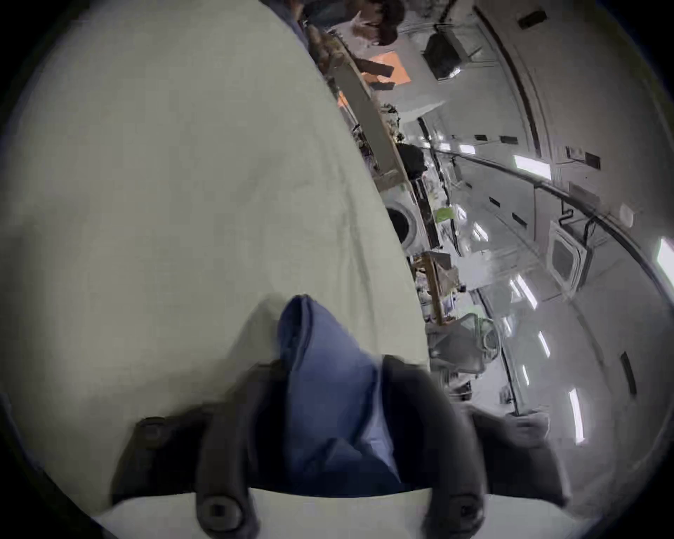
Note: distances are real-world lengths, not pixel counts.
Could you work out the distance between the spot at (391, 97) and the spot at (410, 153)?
16.8 ft

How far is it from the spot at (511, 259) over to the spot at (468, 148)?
13.2 ft

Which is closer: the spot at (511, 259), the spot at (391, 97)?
The spot at (391, 97)

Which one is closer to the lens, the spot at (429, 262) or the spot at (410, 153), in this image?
The spot at (410, 153)

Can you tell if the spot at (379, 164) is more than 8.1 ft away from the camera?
No

